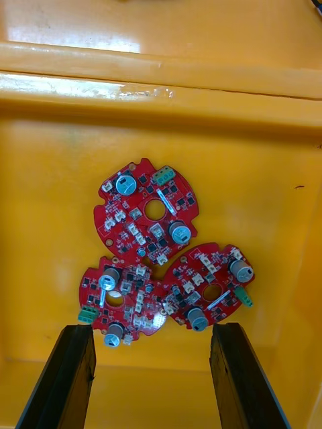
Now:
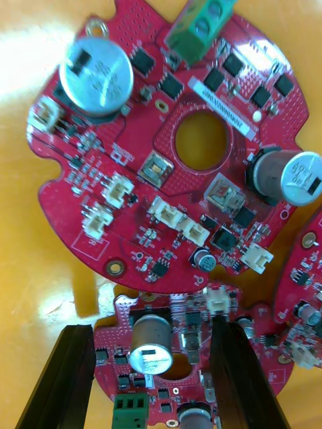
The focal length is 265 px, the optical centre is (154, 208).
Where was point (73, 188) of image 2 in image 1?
[106, 210]
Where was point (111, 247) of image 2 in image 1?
[110, 234]
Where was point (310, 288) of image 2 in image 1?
[180, 280]
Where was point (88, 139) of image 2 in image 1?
[117, 196]
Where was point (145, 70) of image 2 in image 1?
[143, 182]
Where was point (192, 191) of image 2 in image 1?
[146, 225]
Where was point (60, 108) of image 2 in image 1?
[112, 186]
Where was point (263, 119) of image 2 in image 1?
[180, 209]
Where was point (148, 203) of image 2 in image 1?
[129, 224]
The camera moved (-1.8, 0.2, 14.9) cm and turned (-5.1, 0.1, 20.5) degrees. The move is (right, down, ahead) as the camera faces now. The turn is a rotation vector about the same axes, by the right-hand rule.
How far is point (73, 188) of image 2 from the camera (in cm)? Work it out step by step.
In image 1: (106, 210)
Lens distortion: small
Without the rotation = (106, 210) rotated by (5.1, -0.1, -20.5) degrees = (105, 204)
Parallax in x = 105 - 73 = 32 px
Pixels from centre = 105 - 154 = -49 px
Depth = (focal length * move right - pixels from centre * move ahead) / parallax = (265 * (-1.8) - (-49) * 14.9) / 32 = (-477 - (-730.1)) / 32 = 253.1 / 32 = 7.9 cm
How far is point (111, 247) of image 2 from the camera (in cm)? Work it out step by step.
In image 1: (110, 234)
Lens distortion: small
Without the rotation = (110, 234) rotated by (5.1, -0.1, -20.5) degrees = (118, 225)
Parallax in y = 225 - 247 = -22 px
Pixels from centre = 225 - 208 = 17 px
Depth = (focal length * move down - pixels from centre * move ahead) / parallax = (265 * 0.2 - 17 * 14.9) / (-22) = (53 - 253.3) / (-22) = -200.3 / (-22) = 9.1 cm
